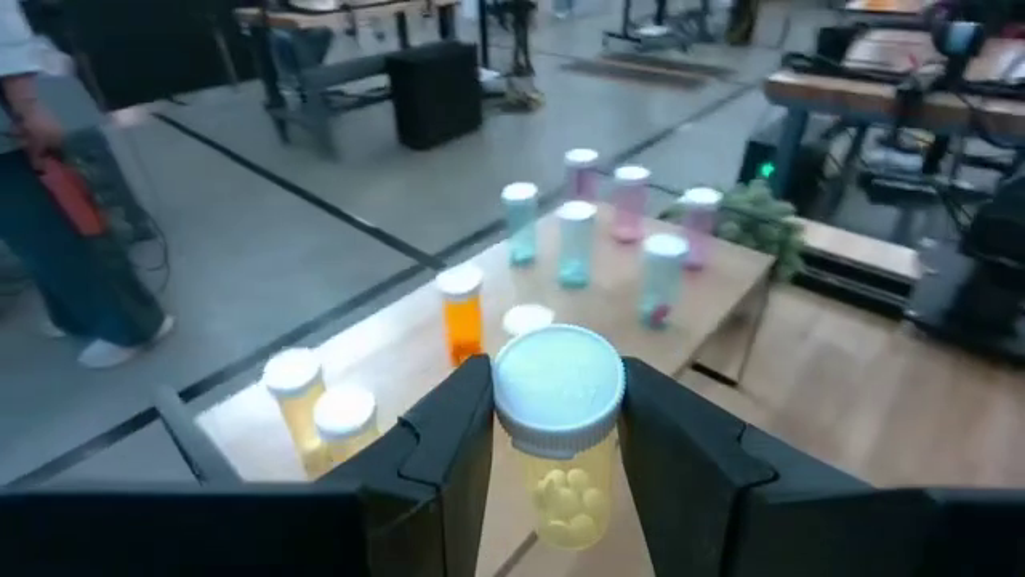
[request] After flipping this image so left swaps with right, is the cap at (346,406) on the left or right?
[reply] right
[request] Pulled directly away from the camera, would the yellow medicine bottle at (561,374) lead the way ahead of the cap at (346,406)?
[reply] no
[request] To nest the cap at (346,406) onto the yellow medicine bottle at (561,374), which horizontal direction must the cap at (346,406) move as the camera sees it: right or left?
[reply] right
